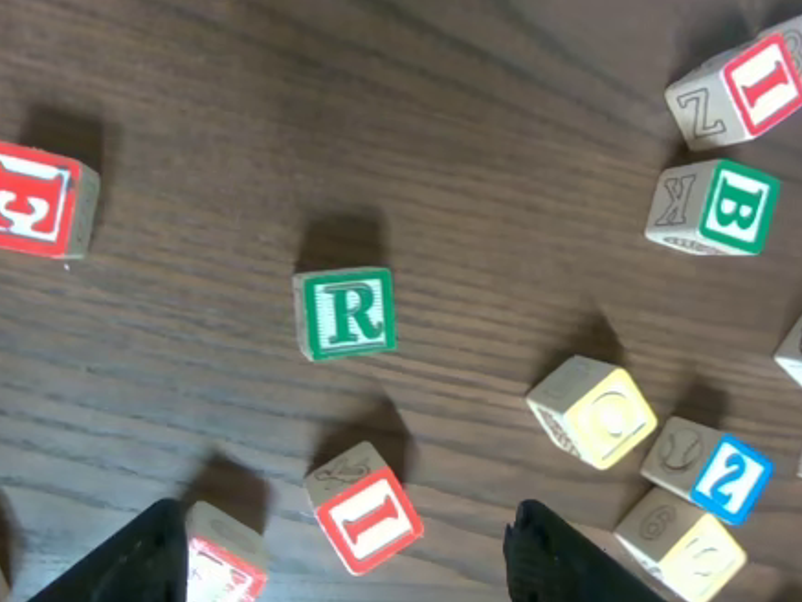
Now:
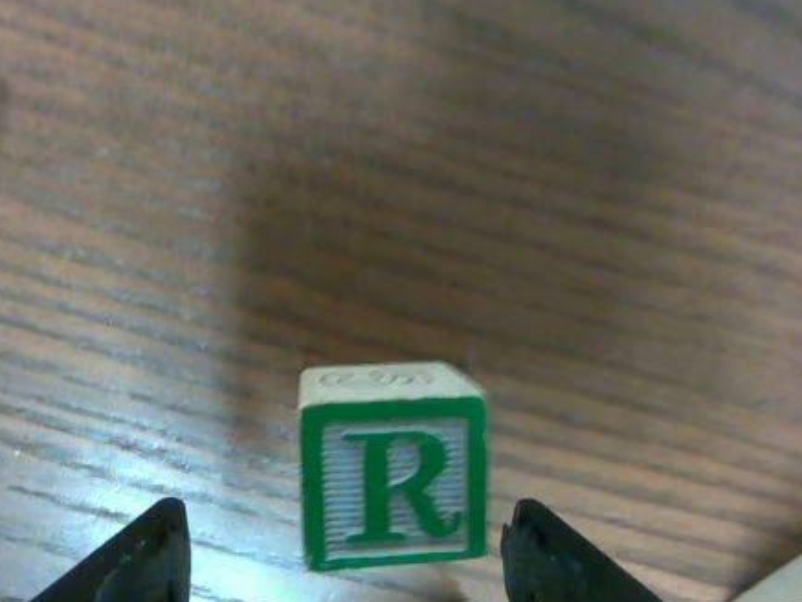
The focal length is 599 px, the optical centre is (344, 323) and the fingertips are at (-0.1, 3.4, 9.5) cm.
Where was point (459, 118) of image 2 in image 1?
[369, 135]
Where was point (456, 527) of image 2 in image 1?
[379, 331]
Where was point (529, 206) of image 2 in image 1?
[407, 180]
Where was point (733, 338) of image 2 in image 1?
[519, 248]
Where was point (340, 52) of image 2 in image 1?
[301, 103]
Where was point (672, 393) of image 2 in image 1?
[490, 277]
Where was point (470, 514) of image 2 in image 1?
[386, 324]
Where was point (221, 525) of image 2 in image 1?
[252, 365]
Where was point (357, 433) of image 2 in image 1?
[330, 289]
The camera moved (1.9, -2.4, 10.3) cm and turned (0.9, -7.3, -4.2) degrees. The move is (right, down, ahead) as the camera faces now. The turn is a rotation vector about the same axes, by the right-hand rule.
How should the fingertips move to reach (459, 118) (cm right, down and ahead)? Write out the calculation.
Same point in image 1: (369, 135)
Lens distortion: small
Without the rotation = (369, 135) rotated by (-0.9, 7.3, 4.2) degrees = (460, 148)
Disparity in y = 148 − 118 = 30 px
Pixels from centre = 148 − 323 = -175 px
Depth = (focal length × move down − pixels from centre × move ahead) ÷ disparity = (599 × (-2.4) − (-175) × 10.3) ÷ 30 = (-1437.6 − (-1802.5)) ÷ 30 = 364.9 ÷ 30 = 12.2 cm
Right of the camera = (x − centre x) × depth ÷ focal length = (459 − 344) × 12.2 ÷ 599 = 2.3 cm
Down from the camera = (y − centre y) × depth ÷ focal length = (118 − 323) × 12.2 ÷ 599 = -4.2 cm
From the fingertips = (right, down, depth) − fingertips = (2.3, -4.2, 12.2) − (-0.1, 3.4, 9.5) = (2.4, -7.6, 2.7) cm
Is that point where the fingertips would close? no
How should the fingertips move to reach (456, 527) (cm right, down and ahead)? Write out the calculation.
Same point in image 1: (379, 331)
Lens distortion: small
Without the rotation = (379, 331) rotated by (-0.9, 7.3, 4.2) degrees = (455, 346)
Disparity in y = 346 − 527 = -181 px
Pixels from centre = 346 − 323 = 23 px
Depth = (focal length × move down − pixels from centre × move ahead) ÷ disparity = (599 × (-2.4) − 23 × 10.3) ÷ (-181) = (-1437.6 − 236.9) ÷ (-181) = -1674.5 ÷ (-181) = 9.3 cm
Right of the camera = (x − centre x) × depth ÷ focal length = (456 − 344) × 9.3 ÷ 599 = 1.7 cm
Down from the camera = (y − centre y) × depth ÷ focal length = (527 − 323) × 9.3 ÷ 599 = 3.2 cm
From the fingertips = (right, down, depth) − fingertips = (1.7, 3.2, 9.3) − (-0.1, 3.4, 9.5) = (1.8, -0.2, -0.2) cm
Is that point where the fingertips would close? yes
